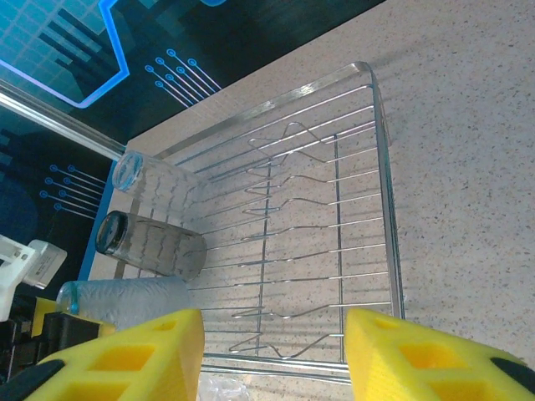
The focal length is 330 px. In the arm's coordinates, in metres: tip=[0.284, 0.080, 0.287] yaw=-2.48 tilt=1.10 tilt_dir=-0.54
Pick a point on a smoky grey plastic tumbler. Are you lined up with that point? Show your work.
Smoky grey plastic tumbler: pixel (151, 246)
Spot straight below the gripper: (457, 366)
Offset right in the picture ≈ -0.319 m
Offset up in the picture ≈ 0.156 m
Picture right, in the arm's axes = (cos(yaw), sin(yaw)) = (cos(-2.48), sin(-2.48)) = (-0.789, -0.614)
Picture up, in the arm's axes = (-sin(yaw), cos(yaw)) = (0.614, -0.789)
Move = offset right × picture right + offset up × picture up = -0.319 × (-0.789, -0.614) + 0.156 × (0.614, -0.789) = (0.347, 0.073) m
Goal = tip + move = (0.284, 0.080) + (0.347, 0.073) = (0.631, 0.153) m
Length of the move = √(0.347² + 0.073²) = 0.355 m
Lined up (within 0.02 m)? 0.355 ≥ 0.02, so no
